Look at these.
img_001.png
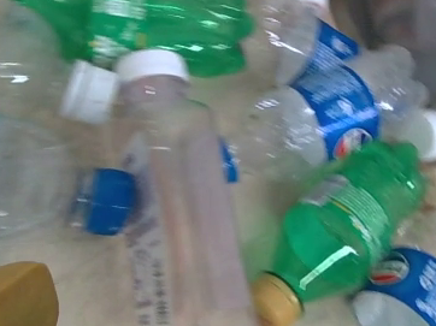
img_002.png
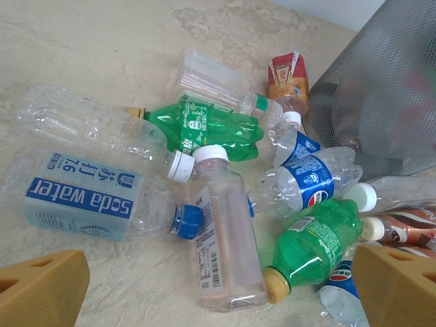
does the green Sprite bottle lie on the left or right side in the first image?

right

